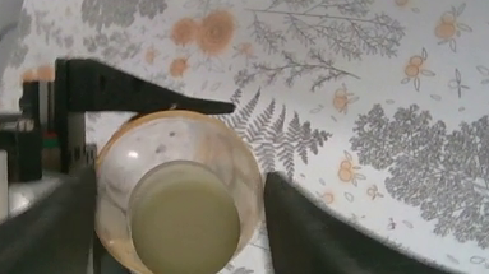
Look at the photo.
Operator: How far to the left or right of where the gripper is pointing is the amber bottle at (114, 193)? Give it in mm.
Robot: Left 21mm
Operator: Straight-line distance, gripper fingertips to the pale yellowish cap at (183, 221)? Give it in mm.
Robot: Roughly 20mm
